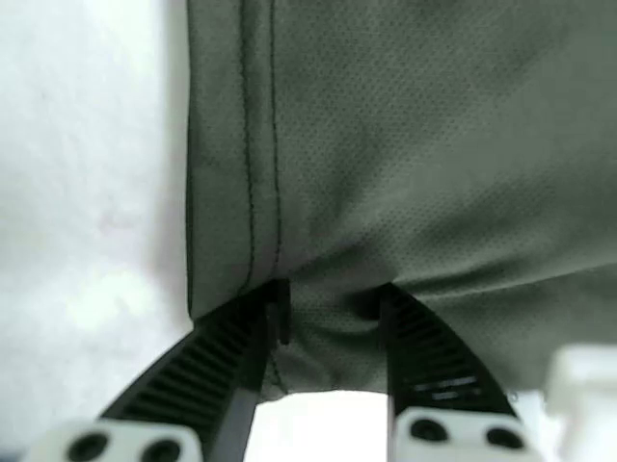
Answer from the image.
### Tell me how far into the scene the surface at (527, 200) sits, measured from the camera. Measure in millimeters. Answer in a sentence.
In this image, the depth of the surface at (527, 200) is roughly 123 mm.

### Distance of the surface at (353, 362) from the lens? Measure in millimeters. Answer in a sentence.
Along the camera's viewing axis, the surface at (353, 362) is 131 mm out.

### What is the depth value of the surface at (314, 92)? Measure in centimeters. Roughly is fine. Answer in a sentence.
The surface at (314, 92) sits 11 cm from the camera.

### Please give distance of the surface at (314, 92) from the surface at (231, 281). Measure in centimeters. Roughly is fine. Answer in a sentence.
The surface at (231, 281) lies at a distance from the surface at (314, 92) of about 5 cm.

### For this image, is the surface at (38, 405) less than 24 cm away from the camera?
Yes

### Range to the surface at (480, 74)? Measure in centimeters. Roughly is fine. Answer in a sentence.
The surface at (480, 74) has a depth from the camera of 11 cm.

